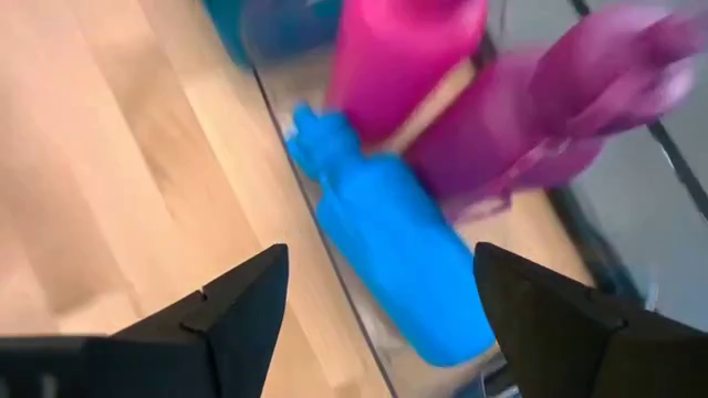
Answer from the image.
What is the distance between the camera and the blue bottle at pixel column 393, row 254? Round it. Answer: ~22cm
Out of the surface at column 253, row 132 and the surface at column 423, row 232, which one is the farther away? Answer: the surface at column 253, row 132
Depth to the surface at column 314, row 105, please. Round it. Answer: ~28cm
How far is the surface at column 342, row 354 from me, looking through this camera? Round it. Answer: ~25cm
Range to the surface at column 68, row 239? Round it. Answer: ~24cm
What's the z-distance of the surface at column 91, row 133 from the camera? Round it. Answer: ~26cm
